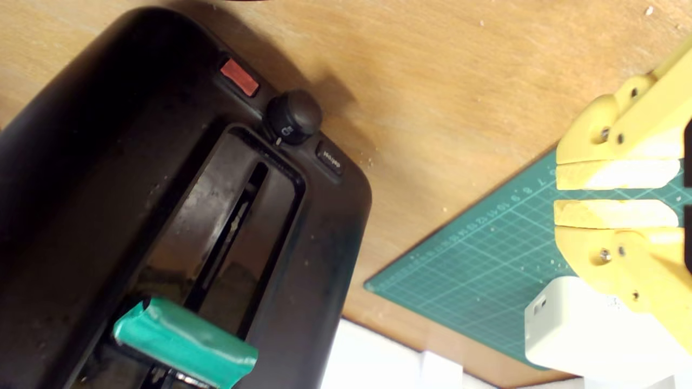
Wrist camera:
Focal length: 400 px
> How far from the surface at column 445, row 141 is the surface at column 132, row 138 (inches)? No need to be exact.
9 inches.
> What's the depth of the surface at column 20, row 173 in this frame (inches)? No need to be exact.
7 inches.
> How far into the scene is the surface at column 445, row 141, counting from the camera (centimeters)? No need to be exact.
34 centimeters.
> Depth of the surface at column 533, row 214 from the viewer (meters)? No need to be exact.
0.37 meters.
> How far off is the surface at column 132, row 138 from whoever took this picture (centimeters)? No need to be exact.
22 centimeters.
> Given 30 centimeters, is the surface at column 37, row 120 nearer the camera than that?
Yes.
